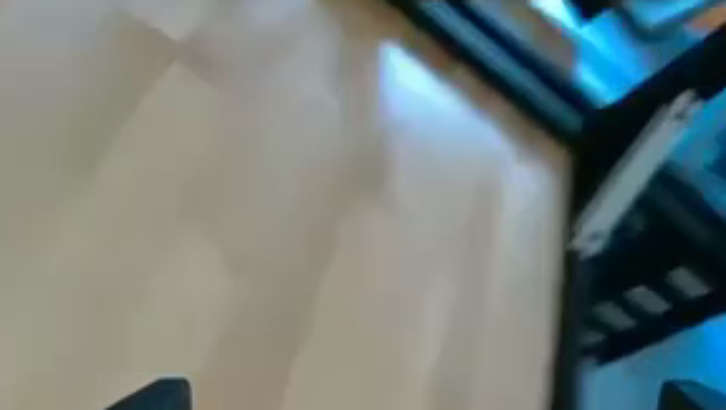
Input: Distance of the spot at pixel x=395, y=67 from the lens? Roughly is fine. Don't use digits.
Output: Sixty-four centimetres
Input: Estimate the distance that separates the spot at pixel x=206, y=259 and the spot at pixel x=383, y=26. Roughly is fine. Don't use digits.
Output: Twenty-nine centimetres
Input: Compute the norm of the vector from the spot at pixel x=196, y=261 to the spot at pixel x=395, y=67. Roughly is fine. Don't use digits.
Output: Twenty-seven centimetres
